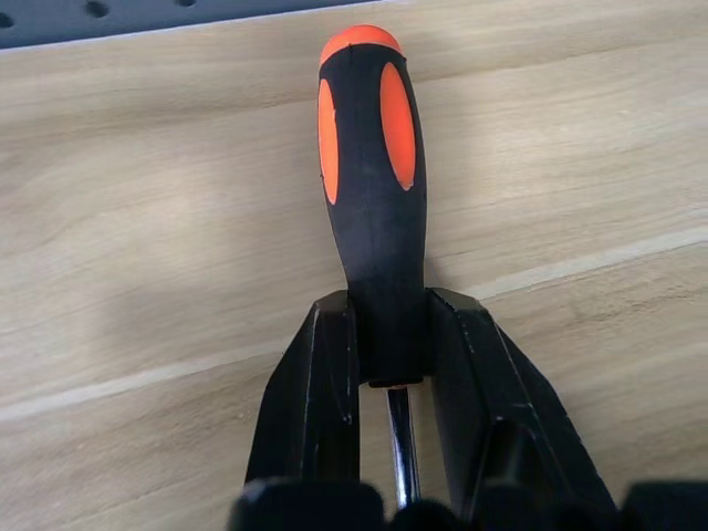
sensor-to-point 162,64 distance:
13.4 cm
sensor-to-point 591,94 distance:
14.3 cm
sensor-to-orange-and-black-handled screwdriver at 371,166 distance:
9.3 cm
